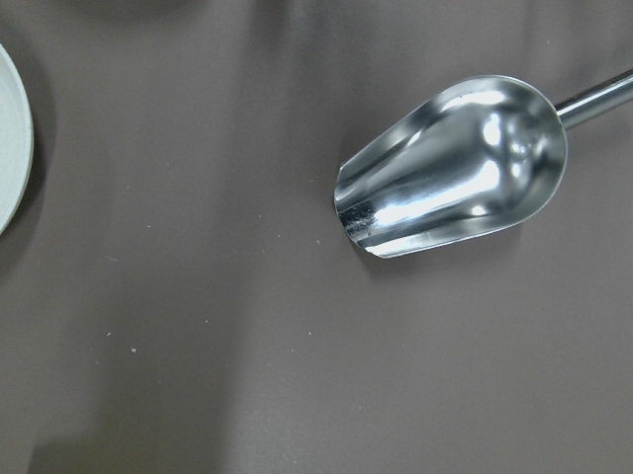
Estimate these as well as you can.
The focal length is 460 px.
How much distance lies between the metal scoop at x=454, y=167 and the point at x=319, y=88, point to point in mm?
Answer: Close to 107 mm.
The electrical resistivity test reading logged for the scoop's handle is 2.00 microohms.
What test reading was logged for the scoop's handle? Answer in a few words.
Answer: 2.00 microohms
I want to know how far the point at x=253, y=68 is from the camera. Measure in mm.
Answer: Looks like 315 mm.
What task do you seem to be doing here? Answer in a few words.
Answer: Possibly picking up a scoop
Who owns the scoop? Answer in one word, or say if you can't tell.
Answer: Unknown
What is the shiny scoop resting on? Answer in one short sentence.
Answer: The scoop is resting on a plain, dull-coloured flat surface.
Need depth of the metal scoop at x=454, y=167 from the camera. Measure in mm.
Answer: 294 mm or so.
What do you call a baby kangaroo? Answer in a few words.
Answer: A joey
